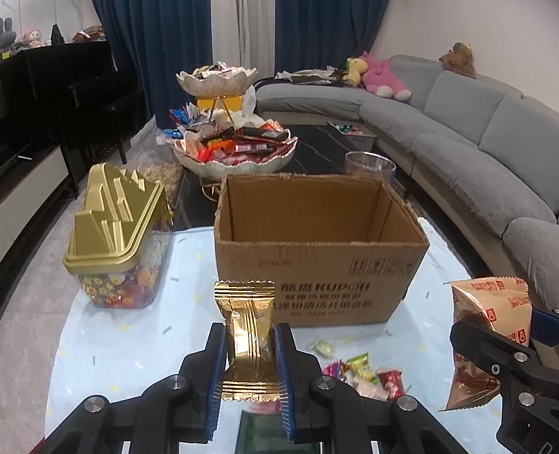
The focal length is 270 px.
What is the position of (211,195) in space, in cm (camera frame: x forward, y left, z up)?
(61.4, 15.4, 7.6)

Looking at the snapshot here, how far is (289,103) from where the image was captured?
1.821m

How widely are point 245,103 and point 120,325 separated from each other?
75.4cm

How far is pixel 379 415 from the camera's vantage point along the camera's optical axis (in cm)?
6.3

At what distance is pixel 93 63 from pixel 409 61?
2856 millimetres

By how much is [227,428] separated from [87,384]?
196mm

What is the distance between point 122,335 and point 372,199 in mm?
417

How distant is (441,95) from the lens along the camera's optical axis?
1.655m

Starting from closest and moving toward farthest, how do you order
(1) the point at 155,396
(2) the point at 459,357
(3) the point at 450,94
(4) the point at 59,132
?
(1) the point at 155,396 < (2) the point at 459,357 < (4) the point at 59,132 < (3) the point at 450,94

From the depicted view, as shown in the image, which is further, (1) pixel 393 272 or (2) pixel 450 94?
(2) pixel 450 94

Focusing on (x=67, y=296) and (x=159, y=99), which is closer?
(x=67, y=296)

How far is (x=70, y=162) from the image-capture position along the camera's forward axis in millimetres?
1306

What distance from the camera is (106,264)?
29.2 centimetres

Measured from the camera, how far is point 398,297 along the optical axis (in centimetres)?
31.8

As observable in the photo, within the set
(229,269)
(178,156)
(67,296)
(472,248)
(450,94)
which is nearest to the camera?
(229,269)

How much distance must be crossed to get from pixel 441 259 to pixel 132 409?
549 millimetres

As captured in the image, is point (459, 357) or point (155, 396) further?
point (459, 357)

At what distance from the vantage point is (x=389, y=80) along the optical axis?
2005 millimetres

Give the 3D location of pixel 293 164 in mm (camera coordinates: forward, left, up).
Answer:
(774, -41, 182)

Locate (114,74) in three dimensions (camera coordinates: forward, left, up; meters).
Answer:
(1.648, 1.253, 1.292)

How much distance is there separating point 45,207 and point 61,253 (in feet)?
1.092

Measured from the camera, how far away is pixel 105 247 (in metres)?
0.294

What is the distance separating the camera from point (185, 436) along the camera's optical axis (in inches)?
2.24
